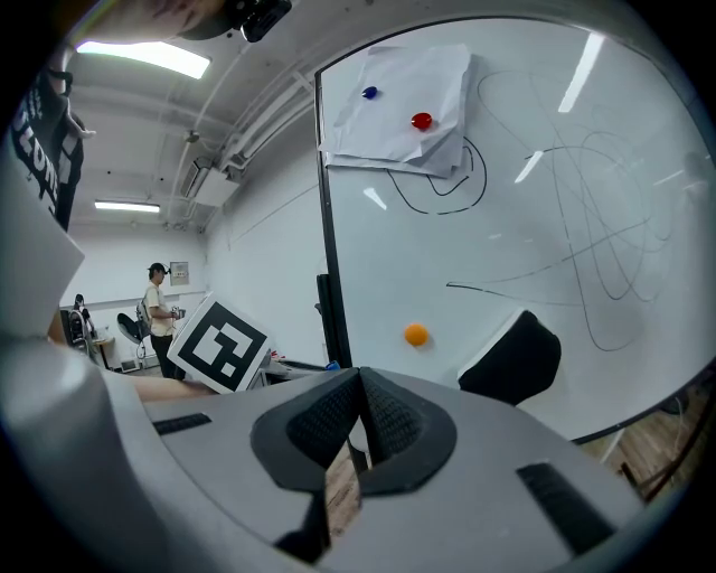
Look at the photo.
<question>Which of the spot at pixel column 455, row 213 or the spot at pixel column 245, row 210 is the shorter distance from the camera?</question>
<answer>The spot at pixel column 455, row 213</answer>
<question>Not the pixel distance, the real one: how far is the spot at pixel column 395, row 428 from the spot at pixel column 455, row 213?</question>
<answer>~21.5 cm</answer>
<question>Calculate the distance from the spot at pixel column 339, row 282 to the spot at pixel column 245, row 210.</question>
<answer>~295.9 cm</answer>
<question>Quick one: depth of the spot at pixel column 227, row 382?</question>
<answer>~9.5 cm</answer>
